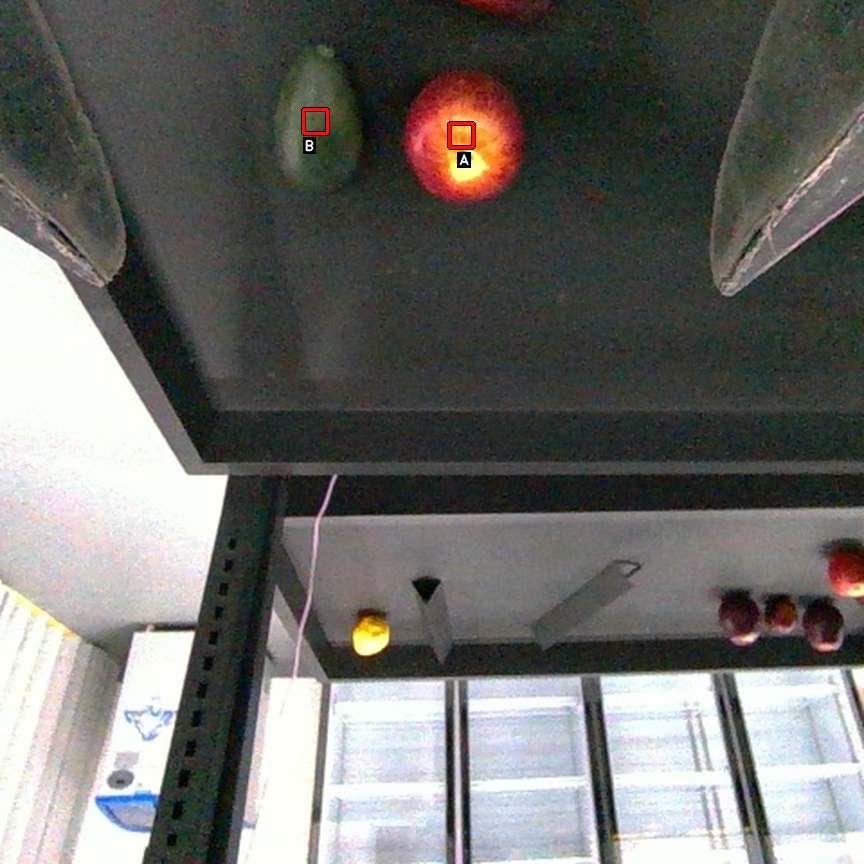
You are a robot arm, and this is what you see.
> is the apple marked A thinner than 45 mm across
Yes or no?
No.
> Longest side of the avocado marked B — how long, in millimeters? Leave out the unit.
95
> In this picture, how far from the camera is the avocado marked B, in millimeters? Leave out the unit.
467
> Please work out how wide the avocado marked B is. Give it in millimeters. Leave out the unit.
56
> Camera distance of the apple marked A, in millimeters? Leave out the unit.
455
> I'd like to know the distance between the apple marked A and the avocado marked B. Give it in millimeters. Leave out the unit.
97
